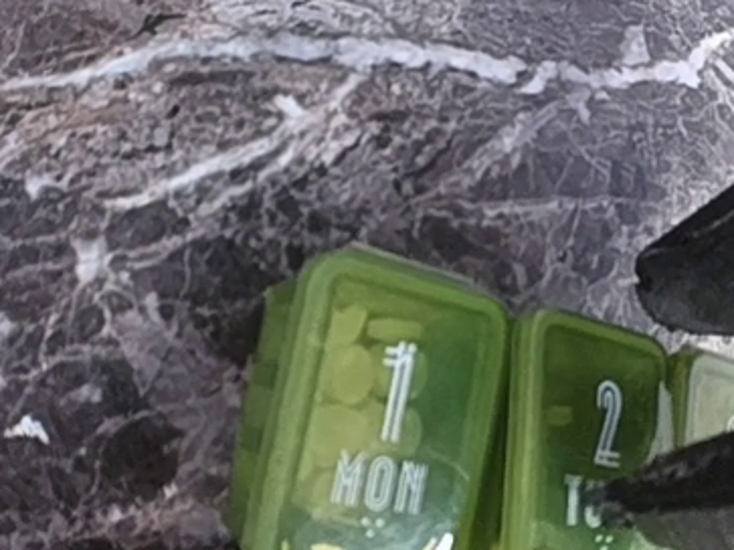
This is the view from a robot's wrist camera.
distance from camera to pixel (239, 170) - 10 centimeters
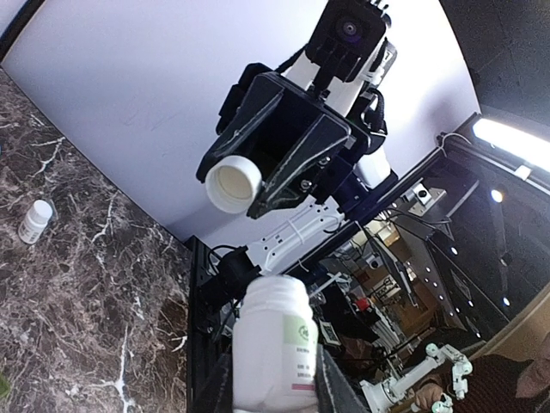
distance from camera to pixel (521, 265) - 299 centimeters
